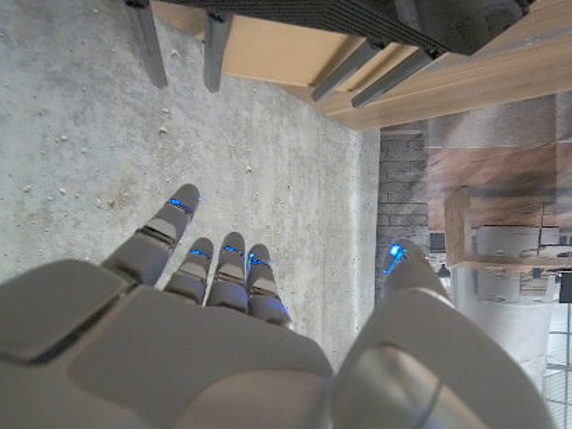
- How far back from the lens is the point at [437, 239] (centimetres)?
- By my estimate, the point at [437, 239] is 70.3 cm from the camera.
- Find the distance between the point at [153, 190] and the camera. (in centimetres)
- The depth of the point at [153, 190] is 33.9 cm.
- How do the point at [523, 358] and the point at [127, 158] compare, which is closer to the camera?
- Checking the point at [523, 358] against the point at [127, 158], the one with less depth is the point at [127, 158].
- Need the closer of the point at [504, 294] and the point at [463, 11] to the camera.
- The point at [504, 294] and the point at [463, 11] differ in depth, and the closer of them is the point at [463, 11].
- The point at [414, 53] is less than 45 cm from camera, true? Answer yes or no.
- yes
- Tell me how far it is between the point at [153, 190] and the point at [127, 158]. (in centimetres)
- The distance from the point at [153, 190] to the point at [127, 158] is 3.9 cm.
